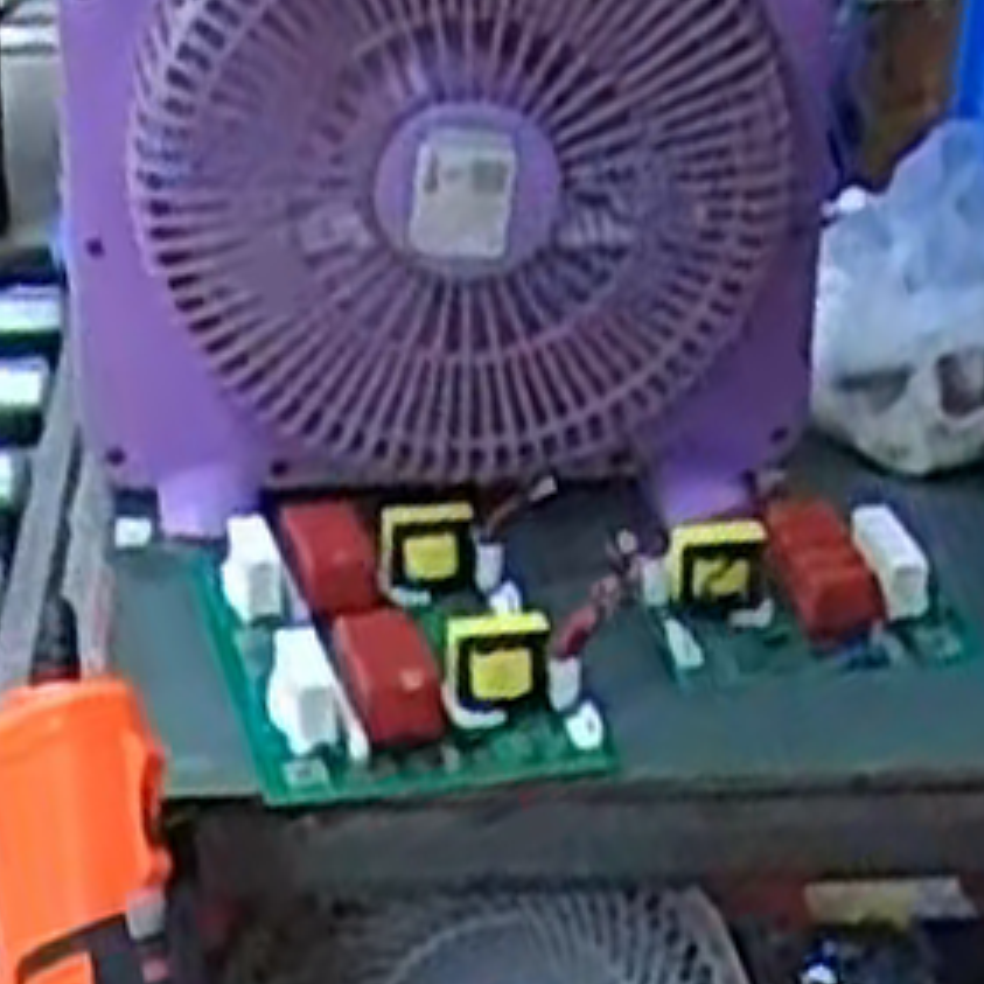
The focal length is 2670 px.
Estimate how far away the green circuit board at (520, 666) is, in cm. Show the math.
Opposite edges: (224, 675), (956, 610)
Physical span: about 27.8 cm
Span in the image = sqrt((956 - 224)^2 + (675 - 610)^2) = 735 px
Depth = focal length * physical span / span in the image = 2670 * 27.8 / 735 = 101.0 cm
